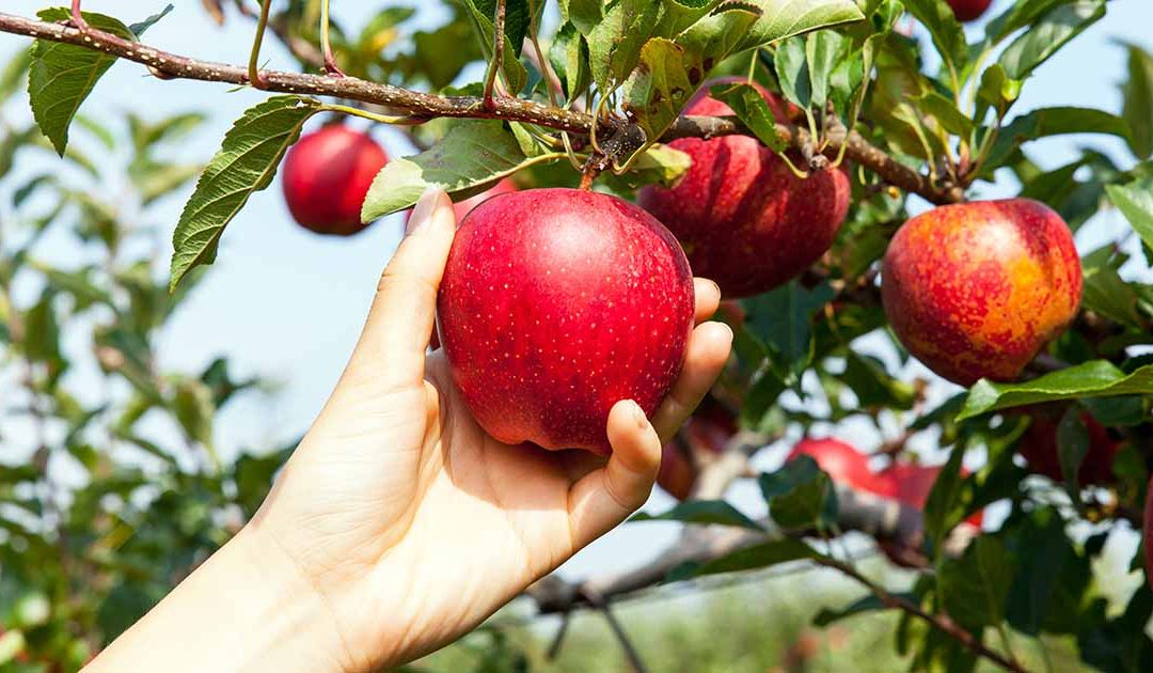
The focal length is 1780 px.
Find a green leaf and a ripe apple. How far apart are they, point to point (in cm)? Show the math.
Green leaf: at (448, 168), depth: about 55.8 cm
Ripe apple: at (562, 314), depth: about 52.3 cm
Offset in the image plane: about 5.8 cm
Depth offset = 55.8 - 52.3 = 3.5 cm
Total distance = sqrt(offset in the image plane^2 + depth offset^2) = sqrt(5.8^2 + 3.5^2) = 6.8 cm
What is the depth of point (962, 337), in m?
0.61
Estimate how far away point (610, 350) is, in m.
0.53
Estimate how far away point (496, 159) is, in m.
0.56
